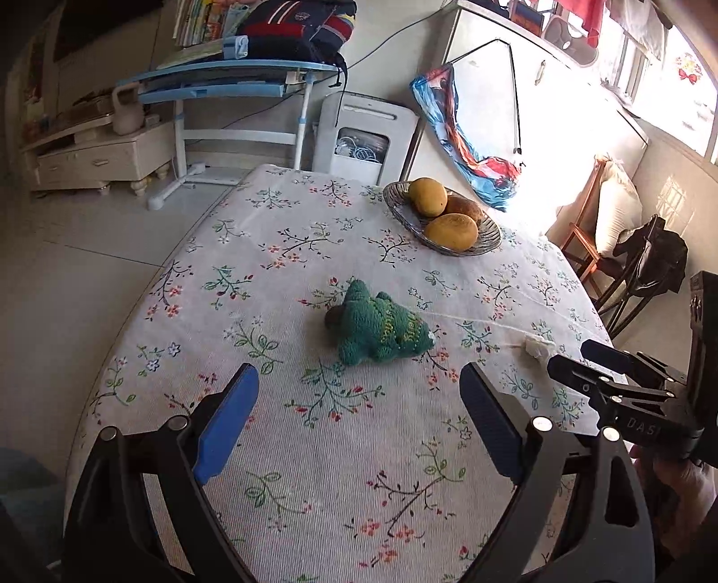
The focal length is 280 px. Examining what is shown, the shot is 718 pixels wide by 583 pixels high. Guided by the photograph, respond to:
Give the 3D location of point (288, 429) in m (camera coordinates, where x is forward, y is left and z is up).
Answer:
(0.131, 0.037, -0.073)

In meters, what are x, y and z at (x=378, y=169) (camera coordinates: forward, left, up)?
(1.019, -0.083, 0.480)

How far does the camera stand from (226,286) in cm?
18.6

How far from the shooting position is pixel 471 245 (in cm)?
27.7

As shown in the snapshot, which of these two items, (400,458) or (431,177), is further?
(431,177)

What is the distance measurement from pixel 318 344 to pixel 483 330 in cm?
13.6

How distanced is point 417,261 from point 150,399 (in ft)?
0.790

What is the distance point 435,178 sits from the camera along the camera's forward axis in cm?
102.0

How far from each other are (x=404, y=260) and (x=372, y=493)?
195 mm

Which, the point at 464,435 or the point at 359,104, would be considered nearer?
the point at 464,435

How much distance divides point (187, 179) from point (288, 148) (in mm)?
511

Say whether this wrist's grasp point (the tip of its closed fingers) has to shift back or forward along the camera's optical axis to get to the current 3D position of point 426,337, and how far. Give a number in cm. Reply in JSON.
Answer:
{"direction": "forward", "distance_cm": 4.1}

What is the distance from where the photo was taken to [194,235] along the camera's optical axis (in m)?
0.213

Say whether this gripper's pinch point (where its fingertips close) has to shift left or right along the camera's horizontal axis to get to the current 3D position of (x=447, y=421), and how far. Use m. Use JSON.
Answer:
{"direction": "right", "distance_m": 0.056}

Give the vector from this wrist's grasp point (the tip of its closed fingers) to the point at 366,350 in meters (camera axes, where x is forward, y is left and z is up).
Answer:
(0.027, -0.006, 0.000)

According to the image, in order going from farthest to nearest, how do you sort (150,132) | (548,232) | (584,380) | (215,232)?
(548,232)
(150,132)
(215,232)
(584,380)

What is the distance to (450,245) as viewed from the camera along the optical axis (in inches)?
10.52

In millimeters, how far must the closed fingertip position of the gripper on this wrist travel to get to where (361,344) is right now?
27

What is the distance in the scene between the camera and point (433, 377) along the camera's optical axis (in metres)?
0.173

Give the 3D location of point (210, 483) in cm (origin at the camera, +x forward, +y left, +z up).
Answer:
(9.8, 7.3, -9.5)

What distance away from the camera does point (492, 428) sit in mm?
77

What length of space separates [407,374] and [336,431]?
0.197 feet

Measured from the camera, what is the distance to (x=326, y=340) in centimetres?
17.6

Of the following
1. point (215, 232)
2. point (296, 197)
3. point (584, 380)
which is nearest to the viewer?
point (584, 380)

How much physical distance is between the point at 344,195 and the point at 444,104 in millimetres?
777

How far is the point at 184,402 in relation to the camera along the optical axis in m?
0.123
